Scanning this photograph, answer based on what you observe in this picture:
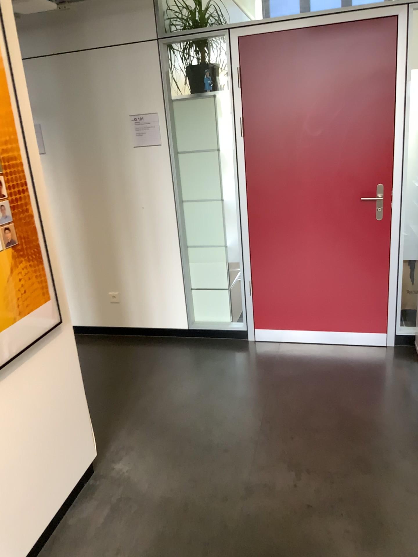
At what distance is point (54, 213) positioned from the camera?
11.8ft

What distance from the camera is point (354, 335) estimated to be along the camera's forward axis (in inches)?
132

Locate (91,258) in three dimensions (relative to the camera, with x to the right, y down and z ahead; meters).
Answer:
(-0.93, -0.11, 3.72)

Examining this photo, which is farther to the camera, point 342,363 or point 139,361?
point 139,361

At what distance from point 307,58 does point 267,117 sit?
16.2 inches

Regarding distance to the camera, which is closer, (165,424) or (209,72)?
(165,424)

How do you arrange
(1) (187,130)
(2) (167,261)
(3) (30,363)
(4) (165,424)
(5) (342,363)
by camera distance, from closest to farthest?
(3) (30,363)
(4) (165,424)
(5) (342,363)
(1) (187,130)
(2) (167,261)

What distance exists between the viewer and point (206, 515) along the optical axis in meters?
1.99

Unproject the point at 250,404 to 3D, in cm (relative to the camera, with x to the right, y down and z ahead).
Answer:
(25, 78, 275)

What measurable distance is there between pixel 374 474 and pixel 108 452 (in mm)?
1313

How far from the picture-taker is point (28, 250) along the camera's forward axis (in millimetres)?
1757

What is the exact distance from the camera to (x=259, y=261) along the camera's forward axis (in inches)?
132

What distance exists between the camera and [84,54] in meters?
3.20

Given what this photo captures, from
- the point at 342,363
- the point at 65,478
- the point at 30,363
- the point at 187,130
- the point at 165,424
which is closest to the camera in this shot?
the point at 30,363

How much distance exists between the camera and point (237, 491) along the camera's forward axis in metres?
2.11

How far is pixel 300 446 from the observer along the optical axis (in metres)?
2.37

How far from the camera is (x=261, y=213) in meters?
3.24

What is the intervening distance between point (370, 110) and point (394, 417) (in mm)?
1816

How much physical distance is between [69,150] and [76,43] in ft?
2.37

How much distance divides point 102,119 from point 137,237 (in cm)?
88

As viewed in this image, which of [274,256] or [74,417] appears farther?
[274,256]

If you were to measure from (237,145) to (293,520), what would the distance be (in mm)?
2238

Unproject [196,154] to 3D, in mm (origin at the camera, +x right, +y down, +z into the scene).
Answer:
(-87, -847, 3342)
